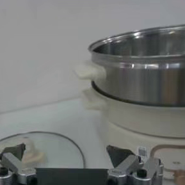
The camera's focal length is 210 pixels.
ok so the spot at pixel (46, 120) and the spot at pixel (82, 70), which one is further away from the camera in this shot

The spot at pixel (46, 120).

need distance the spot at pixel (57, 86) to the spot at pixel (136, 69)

0.432 m.

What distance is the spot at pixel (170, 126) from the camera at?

0.334 m.

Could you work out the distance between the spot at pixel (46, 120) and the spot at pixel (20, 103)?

0.144 m.

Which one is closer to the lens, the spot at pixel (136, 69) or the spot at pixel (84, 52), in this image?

The spot at pixel (136, 69).

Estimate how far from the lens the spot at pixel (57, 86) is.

0.707 m.

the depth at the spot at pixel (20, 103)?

0.692 m.

